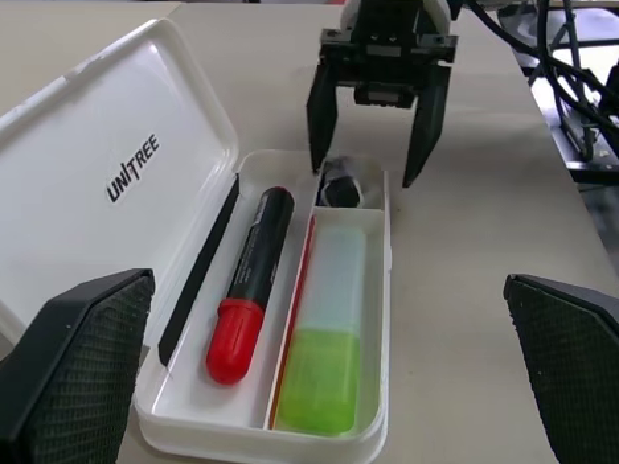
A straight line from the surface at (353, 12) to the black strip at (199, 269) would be 173 millimetres long.
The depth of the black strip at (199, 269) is 226 millimetres.
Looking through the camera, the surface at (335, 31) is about 304 millimetres away.
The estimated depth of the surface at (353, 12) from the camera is 298 millimetres.
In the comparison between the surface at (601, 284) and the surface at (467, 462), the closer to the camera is the surface at (467, 462).
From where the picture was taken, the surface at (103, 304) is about 78 millimetres away.
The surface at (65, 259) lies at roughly 164 millimetres from the camera.
